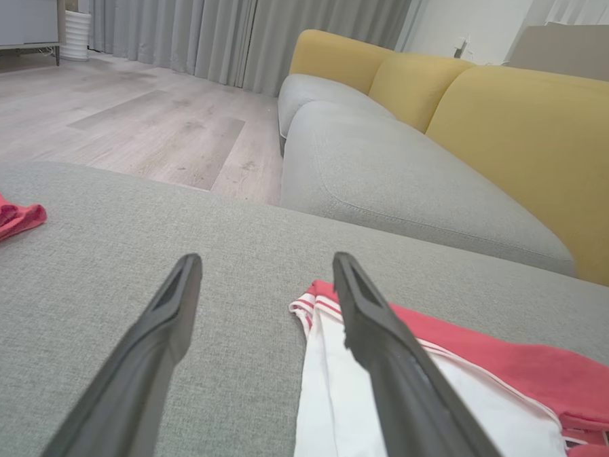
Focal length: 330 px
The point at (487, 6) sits 194cm from the camera.
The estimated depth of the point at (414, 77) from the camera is 186cm.
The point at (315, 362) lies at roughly 21cm from the camera.
